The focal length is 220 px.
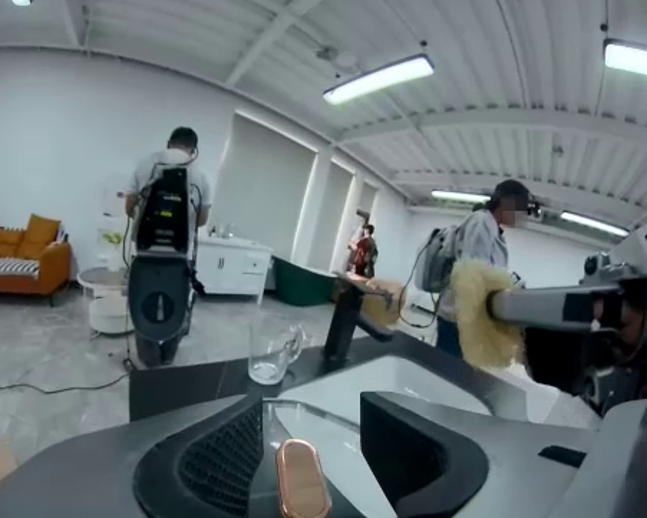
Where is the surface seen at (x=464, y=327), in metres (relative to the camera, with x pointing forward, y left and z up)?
(0.141, -0.105, -0.048)

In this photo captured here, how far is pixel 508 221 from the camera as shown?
105.4cm

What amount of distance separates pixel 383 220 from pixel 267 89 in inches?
138.18

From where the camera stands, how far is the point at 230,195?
2796mm

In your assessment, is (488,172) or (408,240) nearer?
(488,172)

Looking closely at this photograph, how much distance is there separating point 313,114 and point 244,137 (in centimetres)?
107.9

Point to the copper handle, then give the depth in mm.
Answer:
(304, 484), 107 mm

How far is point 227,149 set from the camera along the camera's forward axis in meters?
2.629

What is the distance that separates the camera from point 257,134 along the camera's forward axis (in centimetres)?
285.9

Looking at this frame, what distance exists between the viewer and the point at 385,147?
3561 millimetres

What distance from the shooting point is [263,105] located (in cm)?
276.1

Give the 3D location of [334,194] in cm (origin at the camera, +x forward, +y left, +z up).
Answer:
(409.0, -22.1, 122.5)

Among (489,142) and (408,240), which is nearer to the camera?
(489,142)

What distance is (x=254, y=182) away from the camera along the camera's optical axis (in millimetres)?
3010

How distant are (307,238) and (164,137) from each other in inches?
100.72

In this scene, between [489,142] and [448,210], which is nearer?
[489,142]

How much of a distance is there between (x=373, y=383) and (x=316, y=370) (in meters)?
0.122

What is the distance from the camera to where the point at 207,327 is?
178.6 centimetres
